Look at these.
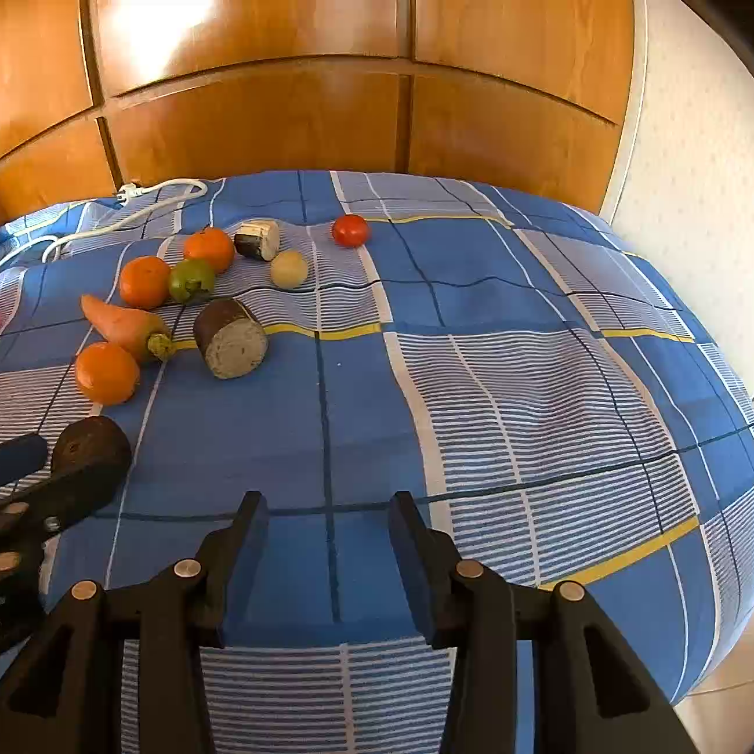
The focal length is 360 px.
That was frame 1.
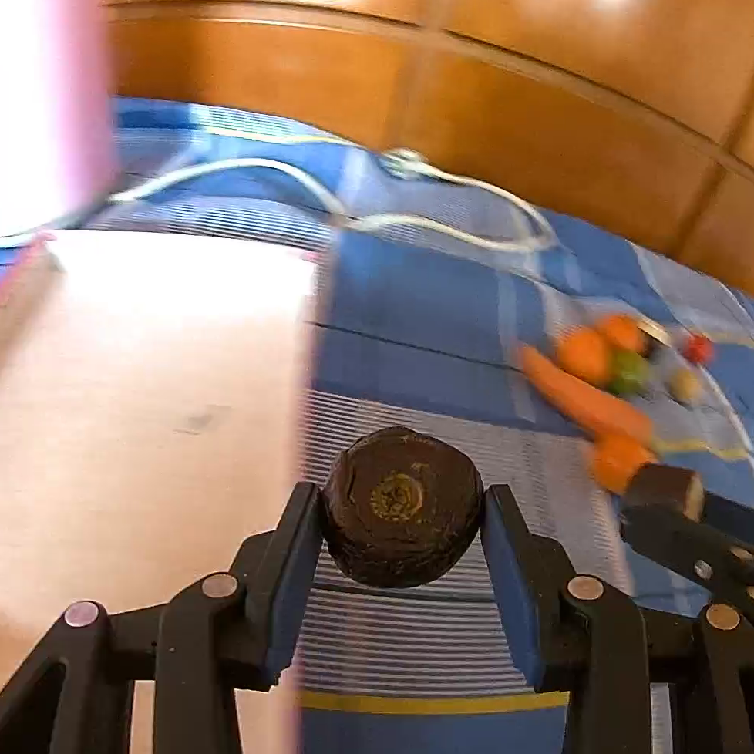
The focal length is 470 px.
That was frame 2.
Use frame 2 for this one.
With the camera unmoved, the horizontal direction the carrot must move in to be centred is left.
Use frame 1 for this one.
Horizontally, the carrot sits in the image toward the left.
